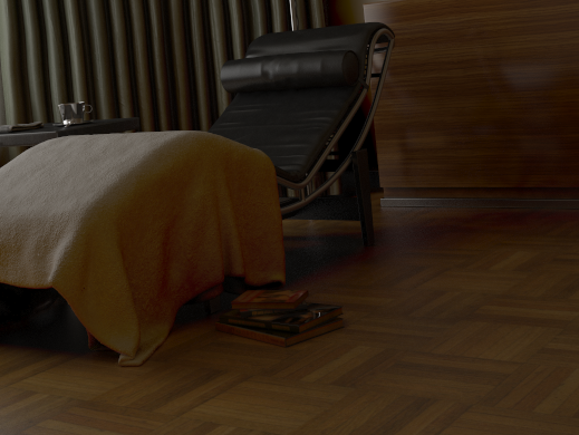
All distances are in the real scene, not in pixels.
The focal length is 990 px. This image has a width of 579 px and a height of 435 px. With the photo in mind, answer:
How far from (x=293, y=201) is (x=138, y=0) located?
1.39 meters

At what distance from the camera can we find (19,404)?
7.30ft

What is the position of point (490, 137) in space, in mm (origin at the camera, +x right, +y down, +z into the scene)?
(819, -325, 4038)

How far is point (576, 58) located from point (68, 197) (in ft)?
7.04

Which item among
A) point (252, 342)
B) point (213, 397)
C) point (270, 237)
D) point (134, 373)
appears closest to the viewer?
point (213, 397)

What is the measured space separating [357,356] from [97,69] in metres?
2.54

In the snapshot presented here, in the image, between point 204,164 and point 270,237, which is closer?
point 204,164

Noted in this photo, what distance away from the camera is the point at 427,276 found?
9.98ft

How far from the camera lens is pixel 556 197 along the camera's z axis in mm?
3966

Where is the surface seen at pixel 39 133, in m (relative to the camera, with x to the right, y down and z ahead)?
(-0.85, -0.28, 3.34)

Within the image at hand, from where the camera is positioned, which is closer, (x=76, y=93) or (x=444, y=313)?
(x=444, y=313)

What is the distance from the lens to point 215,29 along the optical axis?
4.59 meters

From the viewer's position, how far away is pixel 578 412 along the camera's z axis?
1899 millimetres

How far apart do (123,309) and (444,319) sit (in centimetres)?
80

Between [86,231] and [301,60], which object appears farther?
[301,60]

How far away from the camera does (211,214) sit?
109 inches

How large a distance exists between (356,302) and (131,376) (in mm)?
730

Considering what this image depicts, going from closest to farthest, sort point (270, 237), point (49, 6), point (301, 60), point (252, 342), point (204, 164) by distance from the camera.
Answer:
point (252, 342) → point (204, 164) → point (270, 237) → point (301, 60) → point (49, 6)

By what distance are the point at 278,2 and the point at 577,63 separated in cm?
147

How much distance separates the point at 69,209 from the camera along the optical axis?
2507 millimetres

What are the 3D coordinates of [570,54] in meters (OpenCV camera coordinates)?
(1.09, -0.63, 3.78)

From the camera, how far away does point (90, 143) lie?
2891 millimetres

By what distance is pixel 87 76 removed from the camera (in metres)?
4.50
